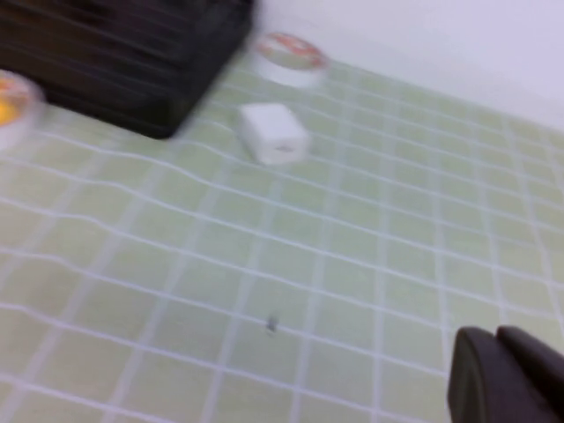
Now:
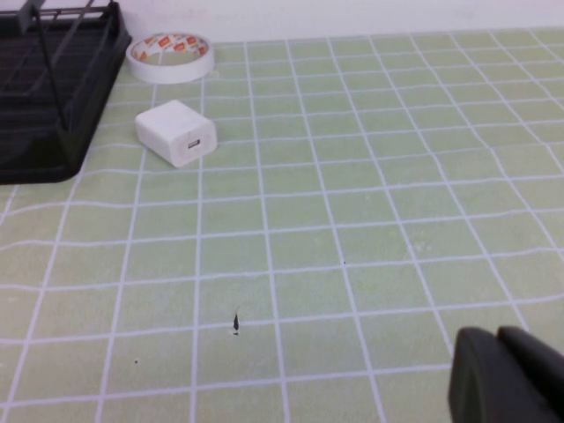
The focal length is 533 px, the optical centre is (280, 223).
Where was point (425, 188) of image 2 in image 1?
[474, 265]
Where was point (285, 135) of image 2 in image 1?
[363, 168]
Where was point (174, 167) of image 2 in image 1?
[260, 163]
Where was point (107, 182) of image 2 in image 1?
[197, 155]
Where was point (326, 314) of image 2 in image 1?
[351, 345]
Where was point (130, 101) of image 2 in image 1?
[237, 87]
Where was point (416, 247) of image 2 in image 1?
[449, 315]
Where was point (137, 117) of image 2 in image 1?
[243, 106]
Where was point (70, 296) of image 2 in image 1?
[139, 245]
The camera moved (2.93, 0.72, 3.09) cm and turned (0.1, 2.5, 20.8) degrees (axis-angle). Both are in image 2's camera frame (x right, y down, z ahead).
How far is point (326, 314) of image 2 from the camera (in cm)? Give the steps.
In image 1: (351, 345)
Lens distortion: small
Corrected for the turn = (351, 345) rotated by (-0.1, -2.5, -20.8) degrees = (367, 316)
Parallax in x = 367 − 326 = 41 px
Pixels from centre = 367 − 280 = 87 px
Depth = (focal length × move right − pixels from centre × move ahead) / parallax = (533 × 2.93 − 87 × 3.09) / 41 = (1561.69 − 268.83) / 41 = 1292.86 / 41 = 31.5 cm
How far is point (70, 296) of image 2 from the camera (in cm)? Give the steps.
In image 1: (139, 245)
Lens distortion: small
Corrected for the turn = (139, 245) rotated by (-0.1, -2.5, -20.8) degrees = (132, 300)
Parallax in x = 132 − 70 = 62 px
Pixels from centre = 132 − 280 = -148 px
Depth = (focal length × move right − pixels from centre × move ahead) / parallax = (533 × 2.93 − (-148) × 3.09) / 62 = (1561.69 − (-457.32)) / 62 = 2019.01 / 62 = 32.6 cm
